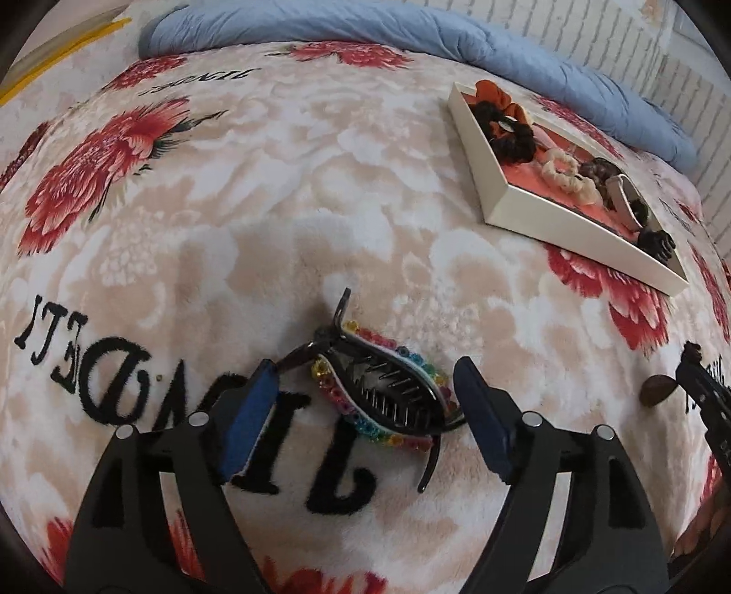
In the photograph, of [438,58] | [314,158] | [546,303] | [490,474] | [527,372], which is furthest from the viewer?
[438,58]

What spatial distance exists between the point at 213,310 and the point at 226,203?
75mm

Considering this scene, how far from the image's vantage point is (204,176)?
0.552 ft

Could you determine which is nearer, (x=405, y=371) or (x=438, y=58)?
(x=405, y=371)

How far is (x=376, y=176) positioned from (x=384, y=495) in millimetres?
186

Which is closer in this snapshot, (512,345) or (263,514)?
(263,514)

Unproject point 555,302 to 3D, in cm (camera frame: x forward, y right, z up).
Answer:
(15.6, 12.5, -0.7)

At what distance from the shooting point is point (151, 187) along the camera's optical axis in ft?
0.517

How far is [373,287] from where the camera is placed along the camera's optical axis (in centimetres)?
14.1

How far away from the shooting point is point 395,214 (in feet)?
0.552

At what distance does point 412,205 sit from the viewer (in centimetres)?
17.5

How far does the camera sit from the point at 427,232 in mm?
166

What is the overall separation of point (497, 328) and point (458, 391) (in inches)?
2.08

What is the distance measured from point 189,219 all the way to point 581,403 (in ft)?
0.865

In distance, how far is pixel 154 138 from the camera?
0.634 ft

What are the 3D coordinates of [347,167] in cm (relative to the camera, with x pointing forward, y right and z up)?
(18.5, -1.3, 8.7)

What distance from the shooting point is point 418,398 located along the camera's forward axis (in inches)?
4.21

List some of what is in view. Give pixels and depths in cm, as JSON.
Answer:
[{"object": "floral blanket", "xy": [274, 183], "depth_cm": 17.0}, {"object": "white tray", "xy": [498, 201], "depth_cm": 15.9}]
